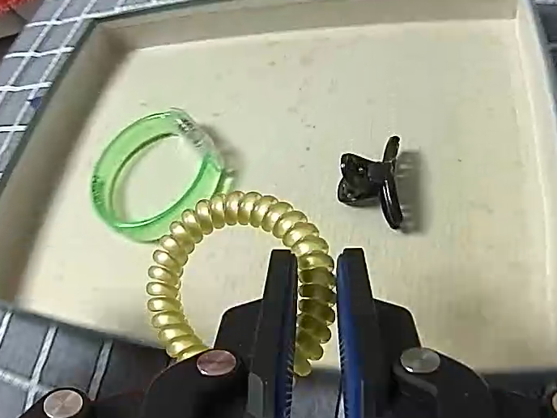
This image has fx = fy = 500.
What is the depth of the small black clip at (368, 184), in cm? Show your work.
Actual span ≈ 2.6 cm
Edge pixels: (339, 186), (396, 183)
Apparent span = √((396 − 339)² + (186 − 183)²) = 57 px
Distance from the camera = focal length × actual span / apparent span = 500 × 2.6 / 57 = 22.8 cm
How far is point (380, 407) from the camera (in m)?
0.07
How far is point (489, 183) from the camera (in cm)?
21.7
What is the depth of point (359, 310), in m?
0.09
